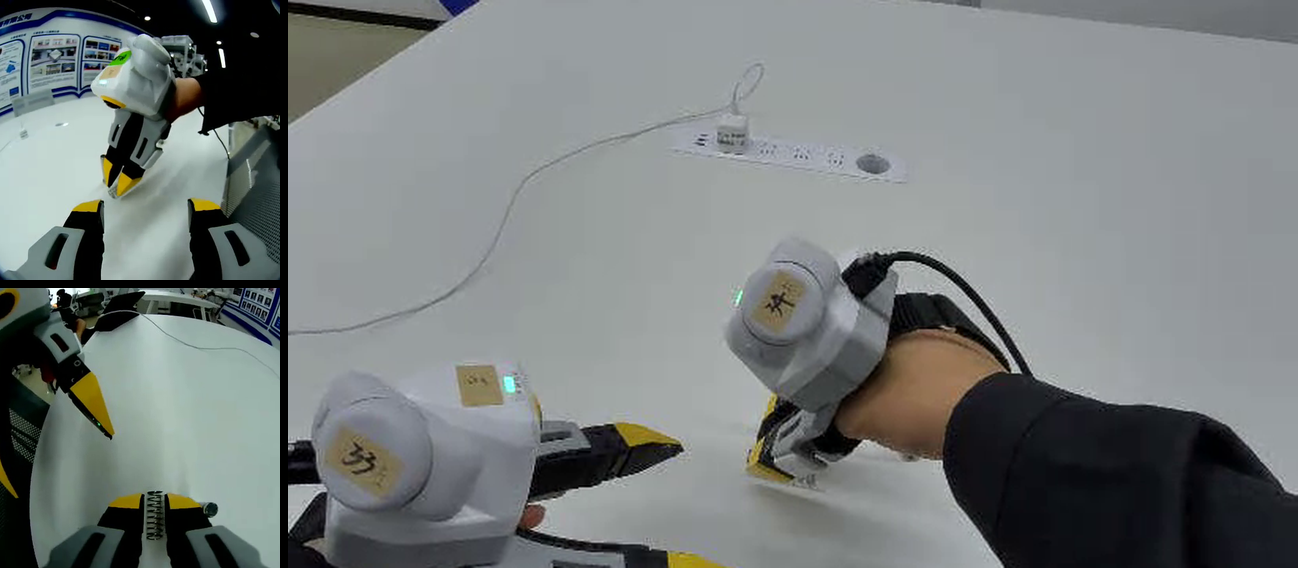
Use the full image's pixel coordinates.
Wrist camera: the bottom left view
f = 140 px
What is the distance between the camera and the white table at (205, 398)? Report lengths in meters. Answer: around 0.192 m
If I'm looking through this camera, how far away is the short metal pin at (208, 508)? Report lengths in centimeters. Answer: around 7.2 cm
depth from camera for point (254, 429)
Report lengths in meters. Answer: around 0.162 m
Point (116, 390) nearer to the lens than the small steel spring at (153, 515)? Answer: no
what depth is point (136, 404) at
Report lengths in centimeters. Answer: around 19.0 cm
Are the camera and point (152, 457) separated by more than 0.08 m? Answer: yes
